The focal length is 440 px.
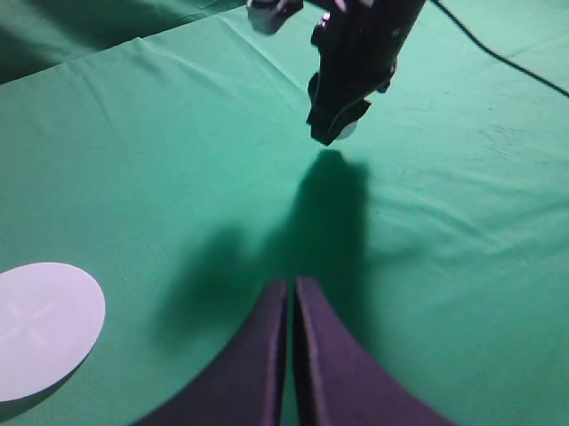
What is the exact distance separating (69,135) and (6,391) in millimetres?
300

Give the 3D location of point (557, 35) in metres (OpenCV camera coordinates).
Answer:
(0.356, -0.214, 0.576)

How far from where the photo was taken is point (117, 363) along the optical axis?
0.329m

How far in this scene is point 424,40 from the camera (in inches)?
23.30

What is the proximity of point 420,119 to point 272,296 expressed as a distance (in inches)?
16.80

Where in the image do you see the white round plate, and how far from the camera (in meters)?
[44,328], 0.346 meters

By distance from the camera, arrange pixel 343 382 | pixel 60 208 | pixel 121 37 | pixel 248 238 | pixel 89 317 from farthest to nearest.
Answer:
pixel 121 37 → pixel 60 208 → pixel 248 238 → pixel 89 317 → pixel 343 382

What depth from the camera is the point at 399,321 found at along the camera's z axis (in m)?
0.334

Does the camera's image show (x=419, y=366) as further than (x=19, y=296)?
No

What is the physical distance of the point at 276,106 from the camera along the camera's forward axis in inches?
20.64

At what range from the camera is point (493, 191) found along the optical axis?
41.0cm

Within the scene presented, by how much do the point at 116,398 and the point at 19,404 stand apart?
70 millimetres

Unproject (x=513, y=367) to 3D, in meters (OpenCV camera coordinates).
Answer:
(0.158, 0.117, 0.305)

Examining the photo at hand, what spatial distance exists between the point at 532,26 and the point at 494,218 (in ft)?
1.168

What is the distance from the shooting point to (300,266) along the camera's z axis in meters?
0.373

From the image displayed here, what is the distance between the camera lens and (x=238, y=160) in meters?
0.468

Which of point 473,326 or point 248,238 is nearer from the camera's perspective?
point 473,326

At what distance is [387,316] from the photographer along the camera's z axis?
1.106 feet
